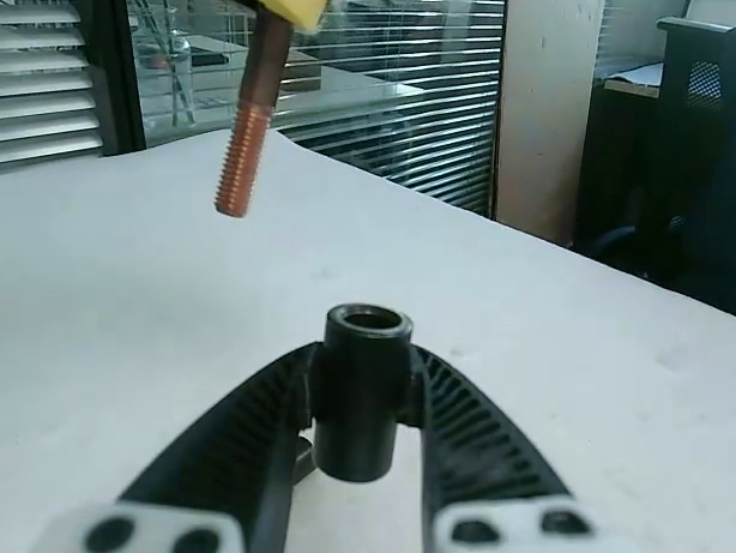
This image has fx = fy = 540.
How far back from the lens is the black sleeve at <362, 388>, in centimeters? Approximately 12.1 cm.
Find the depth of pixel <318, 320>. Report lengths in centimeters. It's 37.6 cm away.
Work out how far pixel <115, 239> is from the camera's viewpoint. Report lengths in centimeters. Around 46.4 cm.
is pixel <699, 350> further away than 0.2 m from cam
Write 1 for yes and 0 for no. 1
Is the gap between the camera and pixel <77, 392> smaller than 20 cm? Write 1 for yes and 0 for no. 0
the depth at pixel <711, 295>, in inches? 20.6 in.
